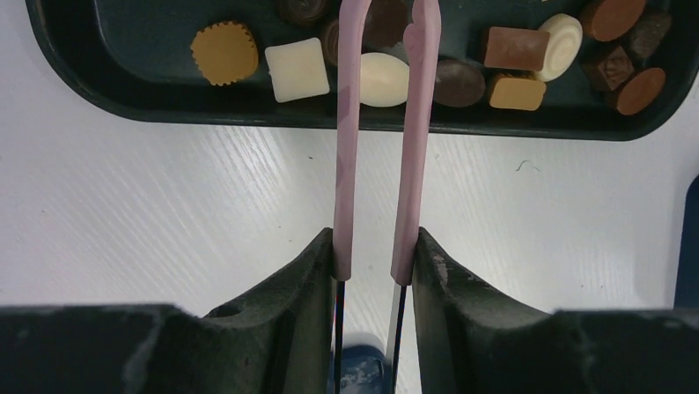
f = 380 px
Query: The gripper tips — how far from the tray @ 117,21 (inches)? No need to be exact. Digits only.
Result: 6
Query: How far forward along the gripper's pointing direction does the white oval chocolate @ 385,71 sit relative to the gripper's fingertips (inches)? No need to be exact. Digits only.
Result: 3
